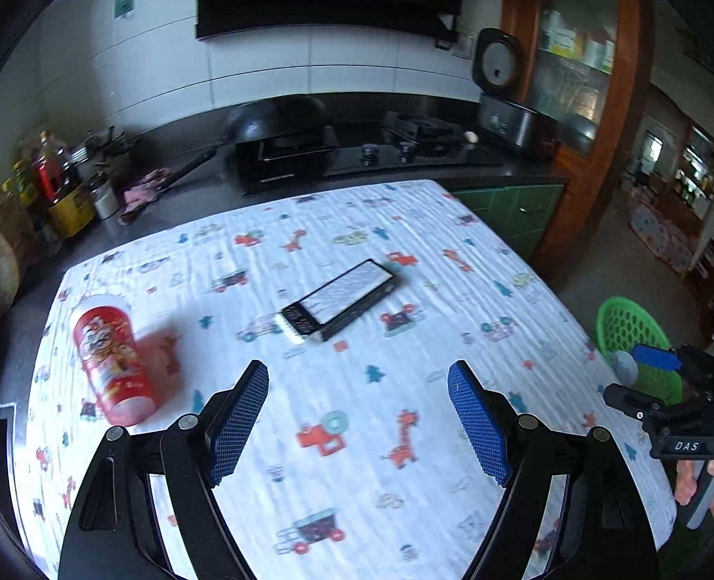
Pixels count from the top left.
### In this picture, how far from the camera is pixel (211, 307)?
a. 29.6 cm b. 59.4 cm c. 119.2 cm
a.

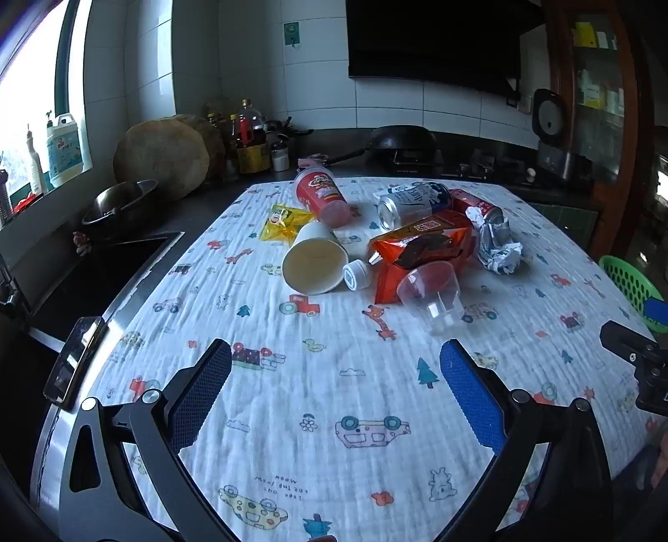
### In this picture, how far from the camera is pixel (406, 63)?
a. 49.3 cm b. 28.6 cm c. 84.9 cm
c.

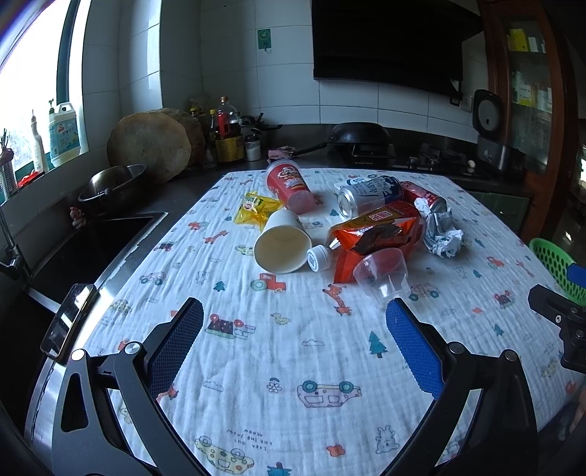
### In this picture, how far from the camera is pixel (279, 375)?
a. 17.9 cm b. 27.5 cm
a.

